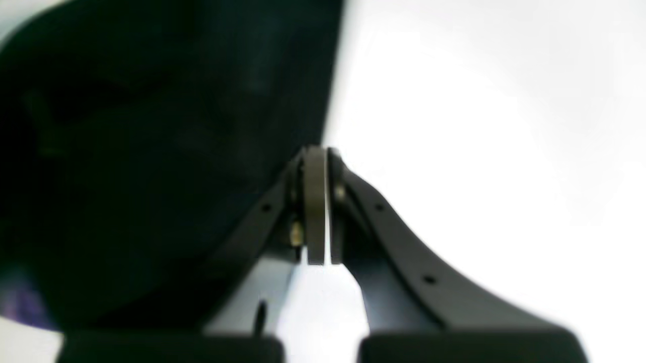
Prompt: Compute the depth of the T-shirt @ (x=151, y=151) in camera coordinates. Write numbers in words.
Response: one hundred ninety-nine millimetres

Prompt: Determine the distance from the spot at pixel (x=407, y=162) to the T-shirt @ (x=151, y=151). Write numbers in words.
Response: one hundred eighty-seven millimetres

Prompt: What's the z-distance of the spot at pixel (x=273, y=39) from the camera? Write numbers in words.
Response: two hundred seven millimetres

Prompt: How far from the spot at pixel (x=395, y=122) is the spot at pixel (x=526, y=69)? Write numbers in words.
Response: one hundred ten millimetres

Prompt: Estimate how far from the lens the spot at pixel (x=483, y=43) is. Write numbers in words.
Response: two hundred fifteen millimetres

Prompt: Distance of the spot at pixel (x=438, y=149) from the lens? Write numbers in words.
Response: two hundred nine millimetres

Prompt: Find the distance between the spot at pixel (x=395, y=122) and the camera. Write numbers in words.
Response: two hundred eleven millimetres

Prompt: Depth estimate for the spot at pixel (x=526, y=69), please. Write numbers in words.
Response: two hundred thirteen millimetres

